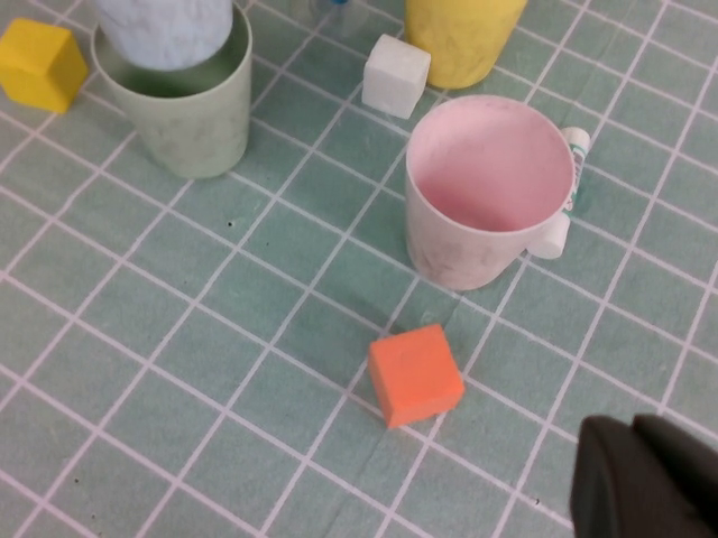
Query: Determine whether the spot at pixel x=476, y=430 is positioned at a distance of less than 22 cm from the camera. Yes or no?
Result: No
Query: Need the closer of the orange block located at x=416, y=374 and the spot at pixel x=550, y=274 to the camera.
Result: The orange block located at x=416, y=374
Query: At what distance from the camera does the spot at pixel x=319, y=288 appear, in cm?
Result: 38.5 cm
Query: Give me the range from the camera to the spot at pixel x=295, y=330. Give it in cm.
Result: 37.3 cm
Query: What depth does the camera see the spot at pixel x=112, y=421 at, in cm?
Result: 34.7 cm
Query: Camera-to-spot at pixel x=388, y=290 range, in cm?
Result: 38.7 cm
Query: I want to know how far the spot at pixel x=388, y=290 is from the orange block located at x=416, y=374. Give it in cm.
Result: 7.3 cm
